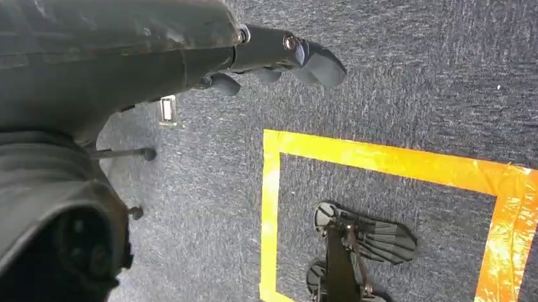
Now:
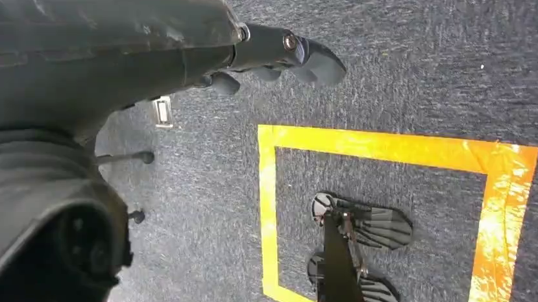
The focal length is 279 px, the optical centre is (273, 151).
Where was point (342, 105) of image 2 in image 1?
[352, 115]
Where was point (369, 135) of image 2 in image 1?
[377, 148]
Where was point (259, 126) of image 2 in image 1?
[265, 131]
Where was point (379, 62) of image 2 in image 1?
[392, 75]
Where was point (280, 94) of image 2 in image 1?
[288, 100]
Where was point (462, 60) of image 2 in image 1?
[478, 79]
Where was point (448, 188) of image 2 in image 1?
[455, 207]
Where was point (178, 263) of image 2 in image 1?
[174, 262]
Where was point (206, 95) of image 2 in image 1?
[212, 96]
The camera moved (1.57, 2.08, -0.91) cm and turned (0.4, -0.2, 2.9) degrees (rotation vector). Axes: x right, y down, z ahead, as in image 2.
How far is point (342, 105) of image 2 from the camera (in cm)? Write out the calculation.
In image 1: (352, 115)
Lens distortion: small
Without the rotation = (352, 115) rotated by (-0.4, 0.2, -2.9) degrees = (351, 113)
Shift in x = 351 - 342 = 9 px, too small to triangulate
Depth ~ 60.8 cm
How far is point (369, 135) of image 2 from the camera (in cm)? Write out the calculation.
In image 1: (377, 148)
Lens distortion: small
Without the rotation = (377, 148) rotated by (-0.4, 0.2, -2.9) degrees = (378, 145)
Shift in y = 145 - 135 = 10 px
Pixels from centre = 145 - 151 = -6 px
Depth = (focal length * move down - pixels from centre * move ahead) / shift = (279 * 2.08 - (-6) * (-0.91)) / 10 = (580.32 - 5.46) / 10 = 574.86 / 10 = 57.5 cm
